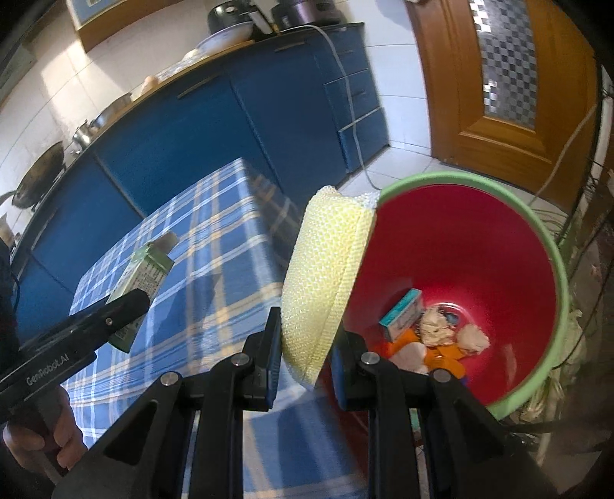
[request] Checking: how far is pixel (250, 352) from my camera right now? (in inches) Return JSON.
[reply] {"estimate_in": 3.3}
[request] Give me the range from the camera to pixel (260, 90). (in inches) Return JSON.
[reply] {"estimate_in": 26.1}
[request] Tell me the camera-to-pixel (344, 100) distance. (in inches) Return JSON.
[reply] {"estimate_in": 35.8}
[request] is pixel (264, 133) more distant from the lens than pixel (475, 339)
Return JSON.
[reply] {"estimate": true}
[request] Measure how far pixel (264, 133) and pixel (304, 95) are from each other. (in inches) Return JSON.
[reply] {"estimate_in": 9.6}
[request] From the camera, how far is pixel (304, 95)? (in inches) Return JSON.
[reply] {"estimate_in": 30.6}
